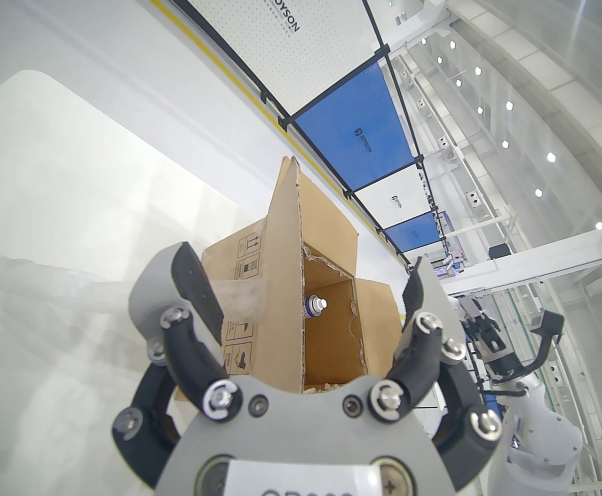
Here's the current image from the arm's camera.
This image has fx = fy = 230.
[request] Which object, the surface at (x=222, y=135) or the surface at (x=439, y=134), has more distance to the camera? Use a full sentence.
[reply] For the surface at (x=222, y=135) versus the surface at (x=439, y=134), the deeper object is the surface at (x=439, y=134).
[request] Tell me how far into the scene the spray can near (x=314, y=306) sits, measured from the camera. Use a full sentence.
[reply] From the viewpoint of this photo, the spray can near (x=314, y=306) is 45.4cm away.
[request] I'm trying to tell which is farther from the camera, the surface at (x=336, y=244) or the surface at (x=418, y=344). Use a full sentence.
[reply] Seen from the camera, of the surface at (x=336, y=244) and the surface at (x=418, y=344) the further one is the surface at (x=336, y=244).
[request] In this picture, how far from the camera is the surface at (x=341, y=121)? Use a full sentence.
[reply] The distance from the camera to the surface at (x=341, y=121) comes out to 237.2cm.
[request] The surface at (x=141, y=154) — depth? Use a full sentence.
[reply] The scene depth at the surface at (x=141, y=154) is 36.7cm.
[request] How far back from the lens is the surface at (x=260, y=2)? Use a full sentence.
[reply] The camera sees the surface at (x=260, y=2) at a depth of 149.2cm.
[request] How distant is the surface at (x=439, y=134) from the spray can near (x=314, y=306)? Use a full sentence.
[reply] The direct distance between the spray can near (x=314, y=306) and the surface at (x=439, y=134) works out to 676.0cm.
